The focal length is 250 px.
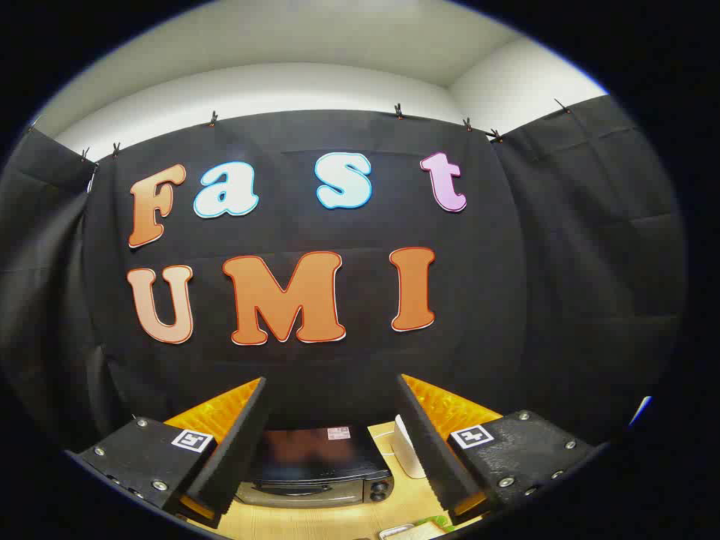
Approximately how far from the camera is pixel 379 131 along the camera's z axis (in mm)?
799

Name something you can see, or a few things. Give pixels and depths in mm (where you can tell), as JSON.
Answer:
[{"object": "light wooden table", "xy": [322, 522]}, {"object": "black toaster oven", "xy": [316, 463], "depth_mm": 300}]

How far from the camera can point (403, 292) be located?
0.74m

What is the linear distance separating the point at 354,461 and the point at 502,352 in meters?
0.78

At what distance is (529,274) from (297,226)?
92.9cm

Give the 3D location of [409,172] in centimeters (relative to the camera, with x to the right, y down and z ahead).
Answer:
(18.5, -39.6, 79.7)

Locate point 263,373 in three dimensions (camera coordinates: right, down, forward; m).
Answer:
(-0.277, 0.352, 0.624)

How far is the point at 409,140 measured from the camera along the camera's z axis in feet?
2.70

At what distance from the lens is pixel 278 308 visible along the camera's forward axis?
645 mm

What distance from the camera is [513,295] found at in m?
0.84

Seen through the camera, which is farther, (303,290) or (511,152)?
(511,152)

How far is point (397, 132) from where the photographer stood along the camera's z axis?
2.680 feet

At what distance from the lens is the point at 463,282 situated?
79.8 centimetres

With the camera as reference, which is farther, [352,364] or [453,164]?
[453,164]

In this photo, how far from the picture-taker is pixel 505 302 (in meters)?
0.83

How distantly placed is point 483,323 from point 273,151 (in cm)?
100.2

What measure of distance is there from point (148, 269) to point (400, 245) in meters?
0.82
